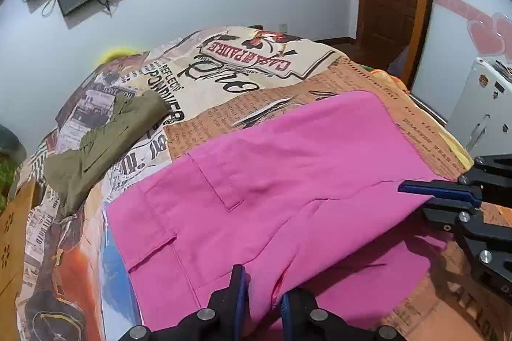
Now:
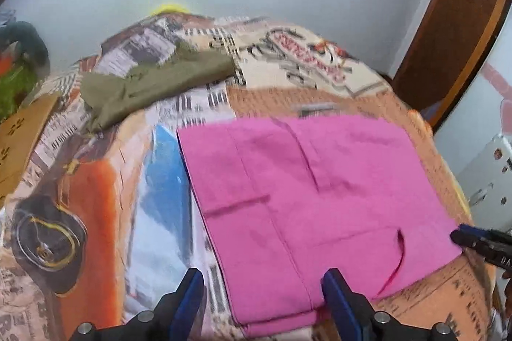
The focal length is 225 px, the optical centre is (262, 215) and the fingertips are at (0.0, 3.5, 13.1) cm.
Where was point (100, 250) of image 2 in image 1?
[95, 331]
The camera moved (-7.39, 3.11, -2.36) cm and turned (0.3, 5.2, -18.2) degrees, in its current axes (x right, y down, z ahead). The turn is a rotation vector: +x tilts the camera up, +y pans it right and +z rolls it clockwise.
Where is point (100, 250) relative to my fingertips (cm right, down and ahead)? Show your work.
In image 1: (95, 331)
Lens distortion: too large to triangulate
Depth ≈ 18.1 cm
Right of the camera ≈ -16.2 cm
Down from the camera ≈ 3.5 cm
Offset = (right, down, depth) − fingertips = (-16.2, 3.5, 18.1) − (0.0, 3.5, 13.1) = (-16.2, 0.0, 5.0) cm
Between the fingers? no
